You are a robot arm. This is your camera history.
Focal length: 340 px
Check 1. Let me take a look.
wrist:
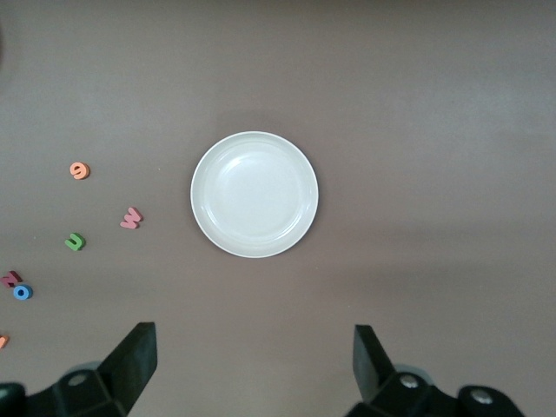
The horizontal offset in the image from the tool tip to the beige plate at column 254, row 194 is 26 millimetres to the left.
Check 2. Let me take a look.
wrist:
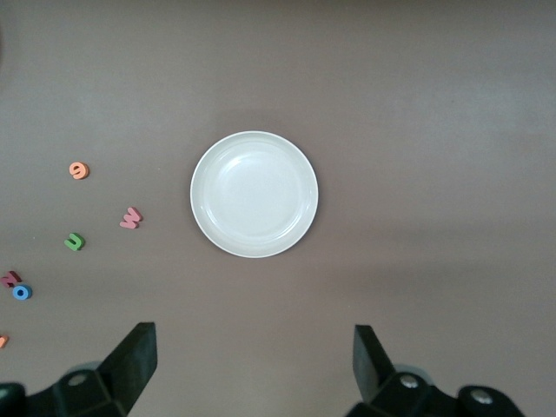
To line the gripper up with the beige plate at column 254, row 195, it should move 28 millimetres to the left and 39 millimetres up.
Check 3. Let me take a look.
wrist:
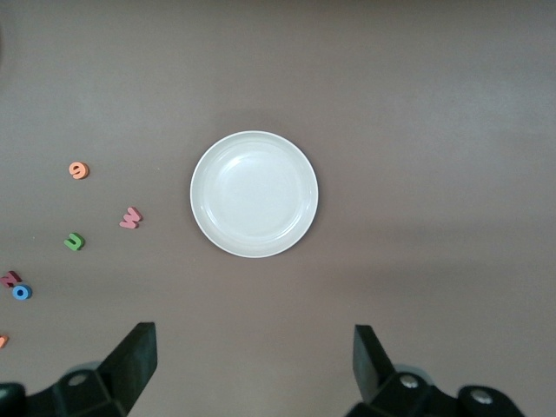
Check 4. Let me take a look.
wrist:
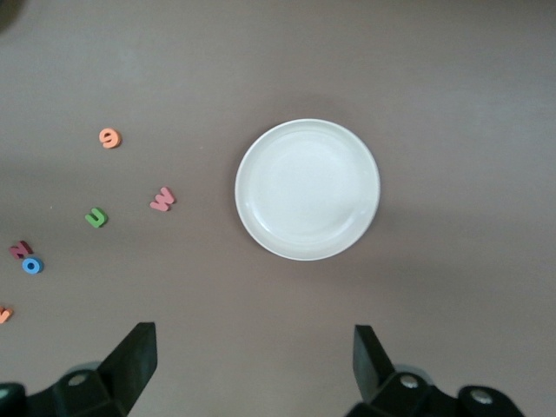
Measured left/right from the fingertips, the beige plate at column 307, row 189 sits 54 millimetres to the right.
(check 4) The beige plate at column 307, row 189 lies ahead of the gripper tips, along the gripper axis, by 326 millimetres.
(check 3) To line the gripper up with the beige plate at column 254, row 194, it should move 26 millimetres to the left and 41 millimetres up.
